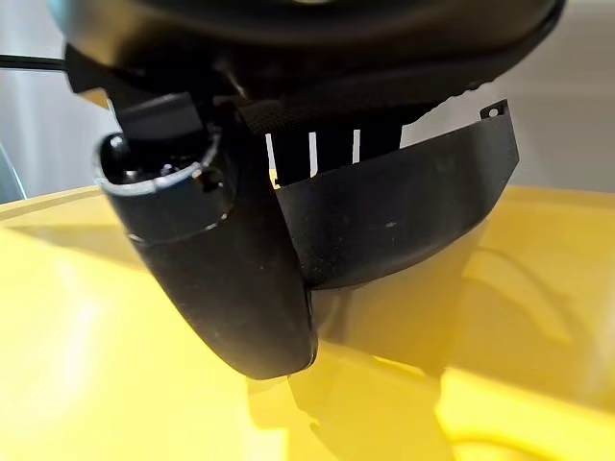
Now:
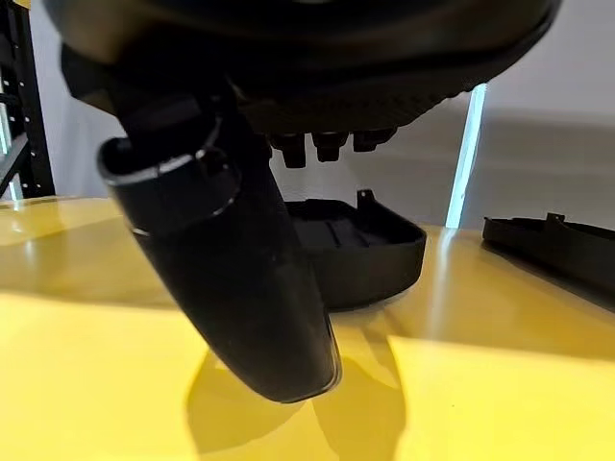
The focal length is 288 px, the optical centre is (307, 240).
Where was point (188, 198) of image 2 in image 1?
on the gripper
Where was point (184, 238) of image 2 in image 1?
on the gripper
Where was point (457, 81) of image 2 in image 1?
on the gripper
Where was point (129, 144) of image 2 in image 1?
on the gripper
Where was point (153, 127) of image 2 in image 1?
on the gripper
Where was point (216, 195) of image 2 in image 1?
on the gripper
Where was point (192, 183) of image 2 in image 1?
on the gripper
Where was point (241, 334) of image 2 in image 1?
on the gripper
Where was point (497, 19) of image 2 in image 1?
on the gripper
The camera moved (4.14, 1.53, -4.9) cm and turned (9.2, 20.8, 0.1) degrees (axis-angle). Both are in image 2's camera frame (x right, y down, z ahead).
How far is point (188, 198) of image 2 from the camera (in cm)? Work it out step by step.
Same point in image 1: it moves with the camera, so can't triangulate
Estimated depth ≈ 5.0 cm
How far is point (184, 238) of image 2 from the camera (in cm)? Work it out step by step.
Same point in image 1: it moves with the camera, so can't triangulate
Estimated depth ≈ 5.3 cm
